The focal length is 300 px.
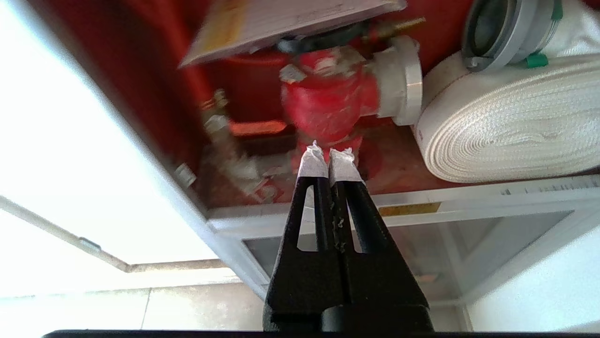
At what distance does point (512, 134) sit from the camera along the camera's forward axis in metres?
0.397

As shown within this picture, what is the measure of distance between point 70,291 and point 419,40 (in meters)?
1.796

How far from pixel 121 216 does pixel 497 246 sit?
99.7cm

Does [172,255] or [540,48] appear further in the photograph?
[172,255]

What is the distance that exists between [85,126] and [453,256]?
80.7 centimetres

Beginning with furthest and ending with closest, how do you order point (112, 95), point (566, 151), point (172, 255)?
point (172, 255)
point (566, 151)
point (112, 95)

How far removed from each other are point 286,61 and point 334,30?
0.152 m

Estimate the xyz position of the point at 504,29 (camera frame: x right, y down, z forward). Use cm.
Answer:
(20.1, -14.1, 30.4)

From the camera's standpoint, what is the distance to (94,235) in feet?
3.402

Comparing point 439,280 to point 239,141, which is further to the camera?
point 439,280

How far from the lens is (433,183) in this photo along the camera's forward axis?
0.470m

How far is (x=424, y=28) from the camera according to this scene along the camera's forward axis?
1.311ft

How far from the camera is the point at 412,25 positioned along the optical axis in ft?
1.286

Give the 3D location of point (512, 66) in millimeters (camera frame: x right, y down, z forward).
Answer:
(240, -119, 350)

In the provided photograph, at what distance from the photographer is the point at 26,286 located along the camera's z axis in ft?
4.641

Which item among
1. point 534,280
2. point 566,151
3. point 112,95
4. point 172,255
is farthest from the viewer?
point 172,255

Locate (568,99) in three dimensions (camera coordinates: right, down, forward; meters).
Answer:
(0.305, -0.082, 0.350)

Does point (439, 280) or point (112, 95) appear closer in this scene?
point (112, 95)

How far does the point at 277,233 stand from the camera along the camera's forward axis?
1.705ft

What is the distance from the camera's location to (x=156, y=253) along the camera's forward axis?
1188 mm

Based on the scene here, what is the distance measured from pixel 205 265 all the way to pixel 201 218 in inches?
34.79

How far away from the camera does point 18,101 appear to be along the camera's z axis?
0.558m

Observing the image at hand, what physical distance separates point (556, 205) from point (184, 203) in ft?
1.834
